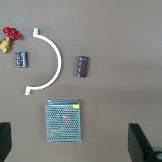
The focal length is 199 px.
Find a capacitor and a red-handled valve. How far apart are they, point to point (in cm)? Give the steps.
Capacitor: pixel (81, 67), depth ≈ 57.4 cm
Red-handled valve: pixel (8, 39), depth ≈ 57.4 cm
Difference across the image ≈ 22.7 cm
Depth difference = 57.4 - 57.4 = 0.0 cm
Total distance = √(difference across the image² + depth difference²) = √(22.7² + 0.0²) = 22.7 cm
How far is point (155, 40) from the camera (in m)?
0.596
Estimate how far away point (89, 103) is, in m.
0.609
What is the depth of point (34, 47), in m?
0.600
